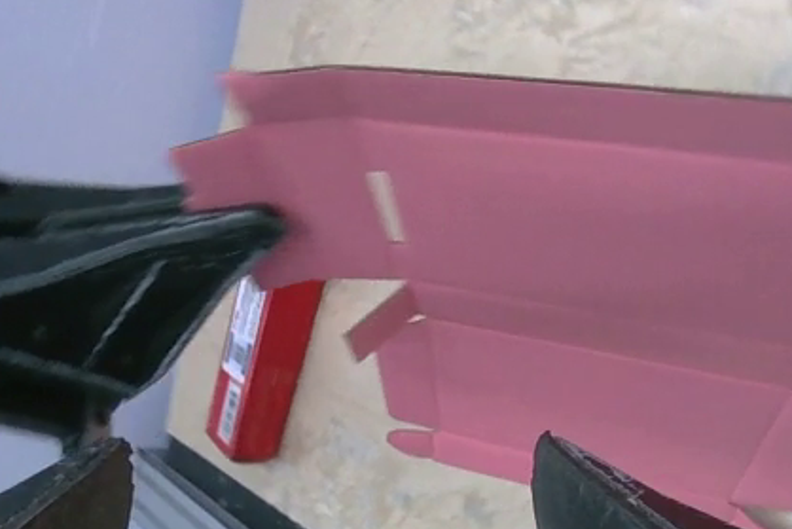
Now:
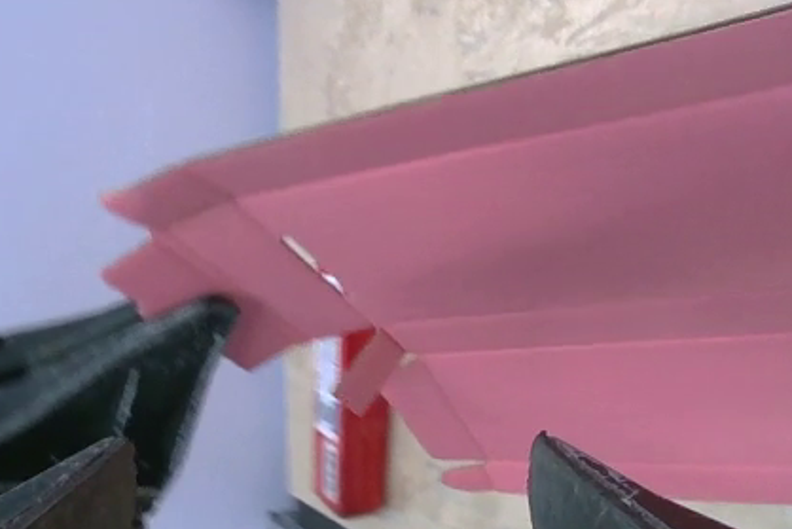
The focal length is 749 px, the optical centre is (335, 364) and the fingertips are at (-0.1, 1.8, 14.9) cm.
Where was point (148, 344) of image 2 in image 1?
[186, 238]
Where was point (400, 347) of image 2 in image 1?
[415, 308]
